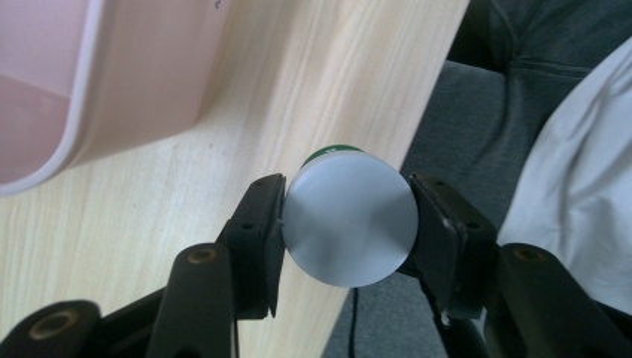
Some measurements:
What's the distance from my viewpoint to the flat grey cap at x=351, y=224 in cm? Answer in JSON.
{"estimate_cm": 9.3}
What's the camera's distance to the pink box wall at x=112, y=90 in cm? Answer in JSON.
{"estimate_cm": 9.0}
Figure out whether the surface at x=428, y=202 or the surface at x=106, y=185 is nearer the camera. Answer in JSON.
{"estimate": "surface at x=428, y=202"}
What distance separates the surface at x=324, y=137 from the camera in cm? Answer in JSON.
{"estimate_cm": 21.4}
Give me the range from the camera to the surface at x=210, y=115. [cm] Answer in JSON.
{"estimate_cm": 20.5}
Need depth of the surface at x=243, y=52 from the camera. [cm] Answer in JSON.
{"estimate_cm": 19.8}
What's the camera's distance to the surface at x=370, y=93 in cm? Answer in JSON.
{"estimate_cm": 21.0}
